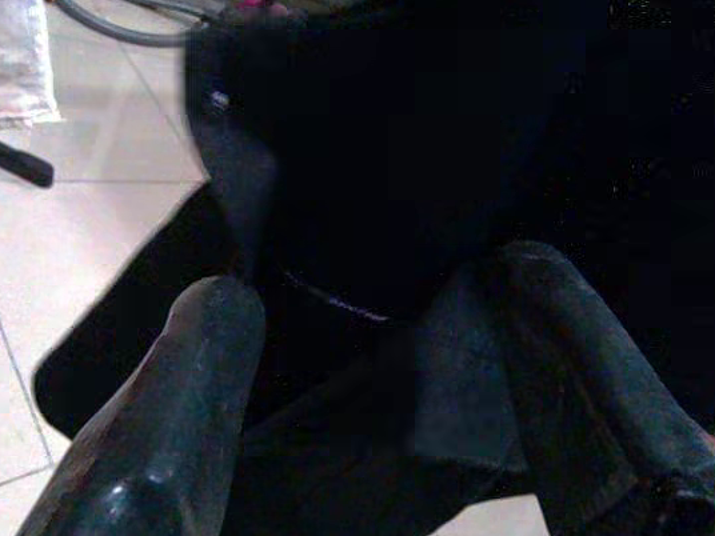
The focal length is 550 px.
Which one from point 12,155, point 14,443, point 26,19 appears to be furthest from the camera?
point 12,155

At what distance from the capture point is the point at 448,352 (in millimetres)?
115

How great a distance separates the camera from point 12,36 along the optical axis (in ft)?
1.652

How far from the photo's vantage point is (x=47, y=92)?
1.841 ft

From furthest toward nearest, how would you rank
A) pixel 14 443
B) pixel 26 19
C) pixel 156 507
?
pixel 14 443 > pixel 26 19 > pixel 156 507

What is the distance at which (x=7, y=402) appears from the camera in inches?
27.54

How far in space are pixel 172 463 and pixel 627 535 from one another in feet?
0.166

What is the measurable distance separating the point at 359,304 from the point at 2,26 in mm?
558

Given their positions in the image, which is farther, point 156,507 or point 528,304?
point 528,304

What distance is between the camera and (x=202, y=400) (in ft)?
0.217

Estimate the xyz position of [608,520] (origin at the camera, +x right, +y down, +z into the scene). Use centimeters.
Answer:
(2.9, 2.9, 6.3)

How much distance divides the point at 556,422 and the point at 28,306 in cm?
89.5

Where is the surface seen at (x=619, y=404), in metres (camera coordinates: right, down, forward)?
(0.030, 0.016, 0.064)

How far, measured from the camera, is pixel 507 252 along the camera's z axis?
96mm

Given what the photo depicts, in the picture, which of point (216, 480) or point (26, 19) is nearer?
point (216, 480)

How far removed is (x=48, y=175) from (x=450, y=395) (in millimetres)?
1010

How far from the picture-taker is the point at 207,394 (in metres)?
0.067

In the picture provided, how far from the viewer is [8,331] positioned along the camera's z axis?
2.483ft

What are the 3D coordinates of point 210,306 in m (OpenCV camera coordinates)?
(-0.023, 0.006, 0.082)

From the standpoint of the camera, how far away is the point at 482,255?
104 mm

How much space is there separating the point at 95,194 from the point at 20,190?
0.125m

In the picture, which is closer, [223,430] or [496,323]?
[223,430]
